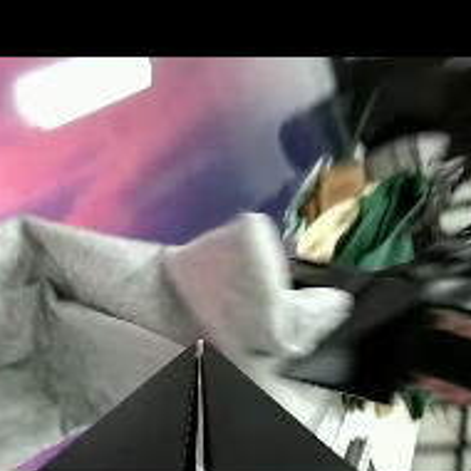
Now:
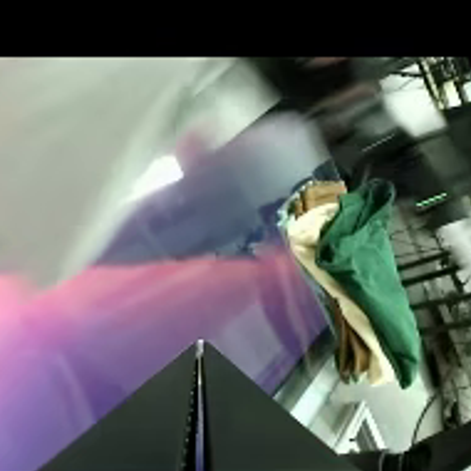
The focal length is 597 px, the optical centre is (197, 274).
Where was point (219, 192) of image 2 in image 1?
[217, 201]
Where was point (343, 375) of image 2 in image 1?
[351, 398]
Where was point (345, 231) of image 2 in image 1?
[366, 244]
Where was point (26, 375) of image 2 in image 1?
out of view
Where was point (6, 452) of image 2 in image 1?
out of view
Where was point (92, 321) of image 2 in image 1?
[64, 435]
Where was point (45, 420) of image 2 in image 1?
out of view
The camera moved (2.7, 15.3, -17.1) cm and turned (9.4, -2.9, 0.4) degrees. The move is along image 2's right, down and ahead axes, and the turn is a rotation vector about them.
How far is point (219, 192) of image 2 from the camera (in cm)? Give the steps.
Match in image 1: (217, 201)
Lens distortion: small
Corrected for the turn = (217, 201) rotated by (-9.4, 2.9, -0.4) degrees = (247, 299)
Shift in y = 299 − 192 = 107 px
Pixels from centre = 299 − 274 = 25 px
Depth = (focal length × move down − pixels from centre × move ahead) ÷ shift = (597 × 15.3 − 25 × (-17.1)) ÷ 107 = (9134.1 − (-427.5)) ÷ 107 = 9561.6 ÷ 107 = 89.4 cm
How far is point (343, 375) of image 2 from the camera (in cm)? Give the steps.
Match in image 1: (351, 398)
Lens distortion: small
Corrected for the turn = (351, 398) rotated by (-9.4, 2.9, -0.4) degrees = (394, 506)
Shift in y = 506 − 375 = 131 px
Pixels from centre = 506 − 274 = 232 px
Depth = (focal length × move down − pixels from centre × move ahead) ÷ shift = (597 × 15.3 − 232 × (-17.1)) ÷ 131 = (9134.1 − (-3967.2)) ÷ 131 = 13101.3 ÷ 131 = 100.0 cm
